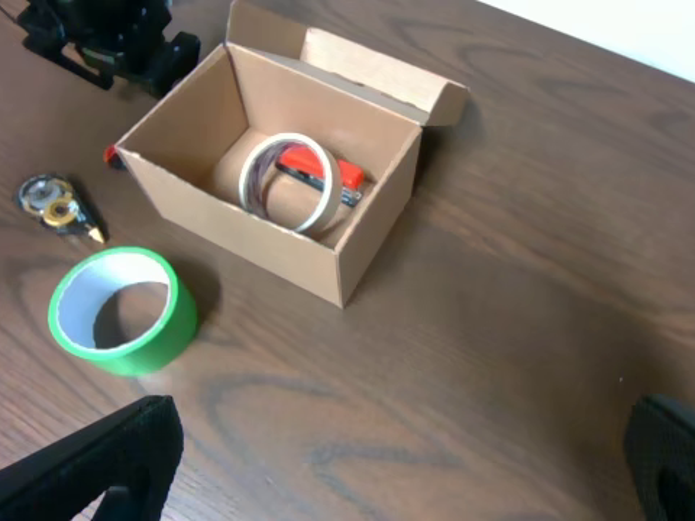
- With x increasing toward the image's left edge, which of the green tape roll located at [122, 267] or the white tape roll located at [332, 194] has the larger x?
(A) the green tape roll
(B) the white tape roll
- A
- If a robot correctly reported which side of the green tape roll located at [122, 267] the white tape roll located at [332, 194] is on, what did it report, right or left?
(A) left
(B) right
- B
